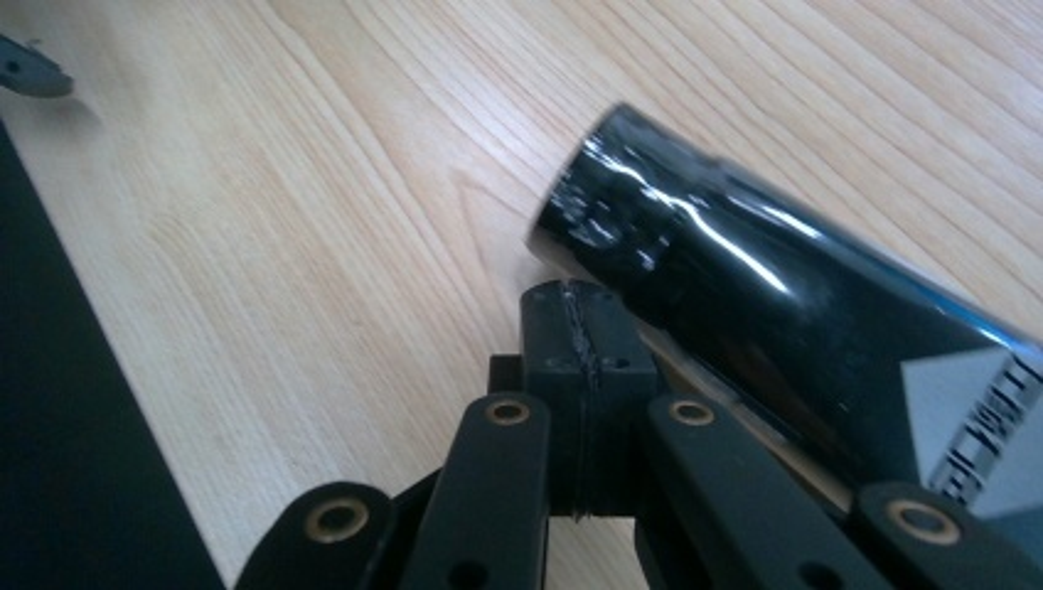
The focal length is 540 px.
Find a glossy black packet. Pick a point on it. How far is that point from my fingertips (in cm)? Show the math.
Where the fingertips would meet: at (562, 335), depth ≈ 11.2 cm
Glossy black packet: at (891, 377), depth ≈ 9.6 cm
Ahead = object depth - fingertip depth = 9.6 - 11.2 = -1.6 cm
Right of the fingertips ≈ 5.9 cm
Down from the fingertips ≈ 0.7 cm
Distance = √(ahead² + right² + down²) = √((-1.6)² + 5.9² + 0.7²) = 6.2 cm
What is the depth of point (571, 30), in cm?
15.6
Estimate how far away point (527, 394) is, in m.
0.076
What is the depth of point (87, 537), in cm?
12.5
